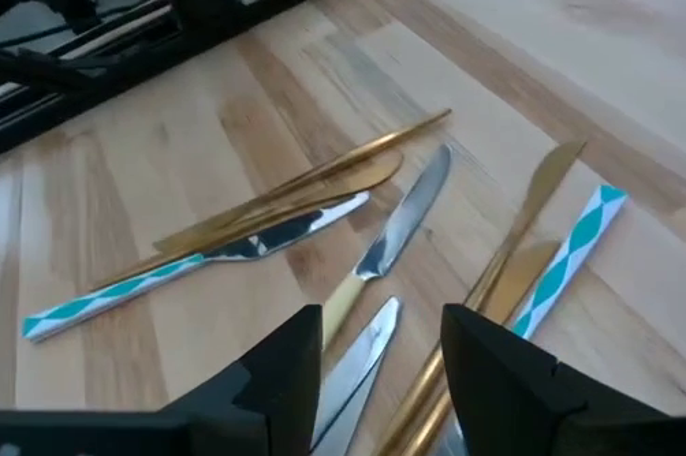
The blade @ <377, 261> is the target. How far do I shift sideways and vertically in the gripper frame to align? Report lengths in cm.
0.9 right, 3.9 down

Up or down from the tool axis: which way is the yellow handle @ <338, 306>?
down

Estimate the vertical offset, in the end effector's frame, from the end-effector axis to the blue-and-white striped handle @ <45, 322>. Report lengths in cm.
8.7 down

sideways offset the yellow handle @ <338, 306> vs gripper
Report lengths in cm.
1.3 left

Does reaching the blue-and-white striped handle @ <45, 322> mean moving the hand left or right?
left

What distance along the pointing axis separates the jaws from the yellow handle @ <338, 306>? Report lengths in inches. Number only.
4.6

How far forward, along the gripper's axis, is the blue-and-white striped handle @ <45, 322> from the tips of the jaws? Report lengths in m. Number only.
0.148

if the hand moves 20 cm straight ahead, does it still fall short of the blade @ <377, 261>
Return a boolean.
false

